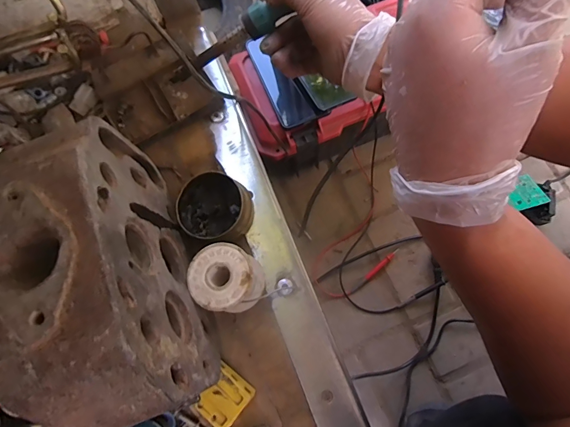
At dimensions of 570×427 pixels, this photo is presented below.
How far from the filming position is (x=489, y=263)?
183 mm

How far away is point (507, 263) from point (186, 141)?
1.061 ft

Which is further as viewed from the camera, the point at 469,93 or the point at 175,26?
the point at 175,26

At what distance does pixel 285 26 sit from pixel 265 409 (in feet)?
1.159

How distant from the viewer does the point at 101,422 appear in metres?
0.208

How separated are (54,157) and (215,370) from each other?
0.190 meters

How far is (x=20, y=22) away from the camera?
0.383 meters

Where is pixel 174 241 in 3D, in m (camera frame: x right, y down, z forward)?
(-0.095, 0.024, 0.327)

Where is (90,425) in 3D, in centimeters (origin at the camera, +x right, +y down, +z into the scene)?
(-10.5, 11.5, 20.7)

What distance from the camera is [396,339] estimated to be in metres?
0.623

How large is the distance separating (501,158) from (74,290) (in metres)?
0.222

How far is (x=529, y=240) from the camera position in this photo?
198mm

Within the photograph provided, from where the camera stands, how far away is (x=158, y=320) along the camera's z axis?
237mm

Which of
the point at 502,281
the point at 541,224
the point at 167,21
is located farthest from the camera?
the point at 541,224

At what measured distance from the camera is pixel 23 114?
381 mm

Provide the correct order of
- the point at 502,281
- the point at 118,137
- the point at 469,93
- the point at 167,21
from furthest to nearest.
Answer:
the point at 167,21 → the point at 118,137 → the point at 502,281 → the point at 469,93

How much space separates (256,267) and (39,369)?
0.183 metres

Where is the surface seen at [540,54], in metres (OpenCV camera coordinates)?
(0.100, -0.063, 0.137)

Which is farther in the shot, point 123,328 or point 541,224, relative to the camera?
point 541,224

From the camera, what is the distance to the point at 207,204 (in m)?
0.360

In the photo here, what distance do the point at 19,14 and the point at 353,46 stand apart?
32.6 cm

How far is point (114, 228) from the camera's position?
0.757 ft

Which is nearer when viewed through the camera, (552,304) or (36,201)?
(552,304)
